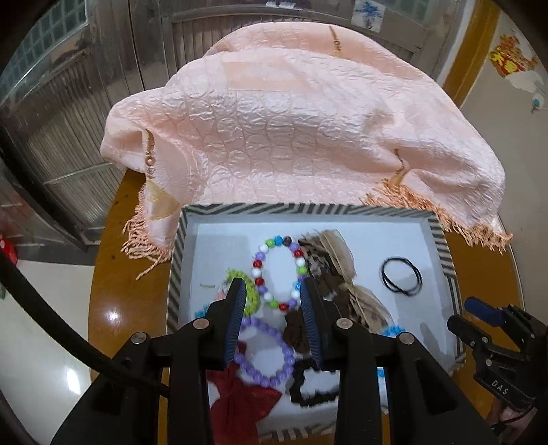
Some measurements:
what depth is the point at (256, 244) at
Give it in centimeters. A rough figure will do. That's 23 cm.
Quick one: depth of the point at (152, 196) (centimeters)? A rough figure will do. 19 cm.
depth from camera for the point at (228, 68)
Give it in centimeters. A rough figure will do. Close to 20 cm.
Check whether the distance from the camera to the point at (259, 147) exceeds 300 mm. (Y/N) N
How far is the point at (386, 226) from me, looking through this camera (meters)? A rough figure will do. The camera is 0.26 m from the point at (386, 226).
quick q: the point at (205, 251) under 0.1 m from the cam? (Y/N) N
